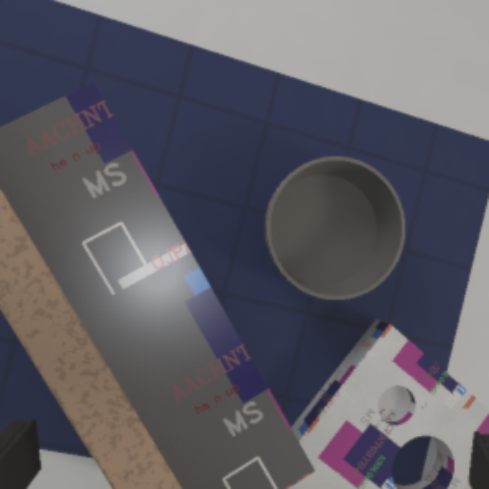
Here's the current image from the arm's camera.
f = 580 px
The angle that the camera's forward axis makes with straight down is 6 deg.
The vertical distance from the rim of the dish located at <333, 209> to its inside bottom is 29 millimetres.
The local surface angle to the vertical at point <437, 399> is 90 deg.
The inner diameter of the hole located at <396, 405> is 23 millimetres.
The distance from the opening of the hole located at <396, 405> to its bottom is 7 millimetres.
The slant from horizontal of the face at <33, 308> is 14 deg.
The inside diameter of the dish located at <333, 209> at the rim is 73 millimetres.
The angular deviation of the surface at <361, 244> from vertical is 90 deg.
